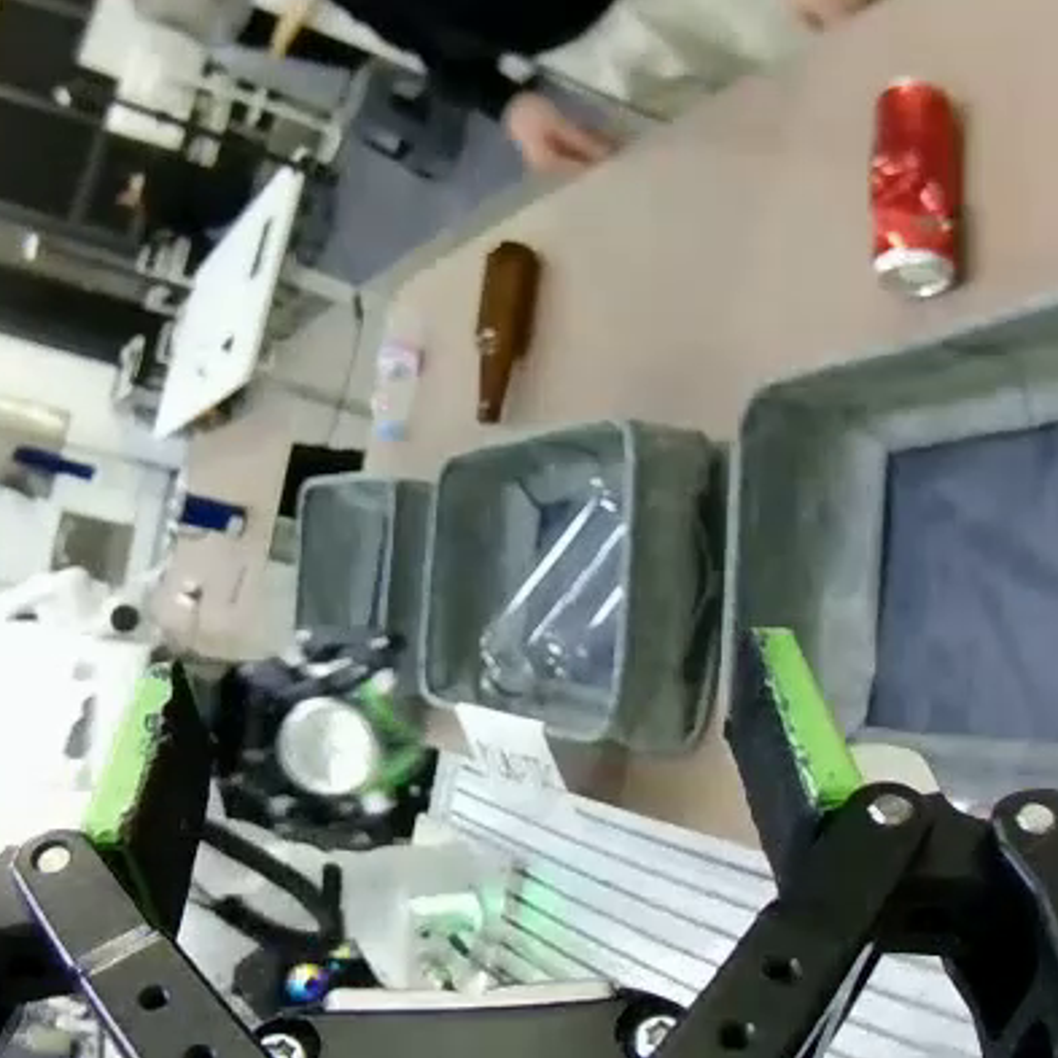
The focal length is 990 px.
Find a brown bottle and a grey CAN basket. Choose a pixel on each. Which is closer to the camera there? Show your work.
Brown bottle: pixel (510, 270), depth ≈ 100.4 cm
Grey CAN basket: pixel (499, 494), depth ≈ 88.9 cm
Compare the depths: 88.9 < 100.4
Closer: grey CAN basket
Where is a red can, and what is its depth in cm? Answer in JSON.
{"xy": [916, 138], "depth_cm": 52.7}
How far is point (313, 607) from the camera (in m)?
1.191
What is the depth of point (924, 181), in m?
0.522
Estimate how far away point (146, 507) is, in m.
5.626
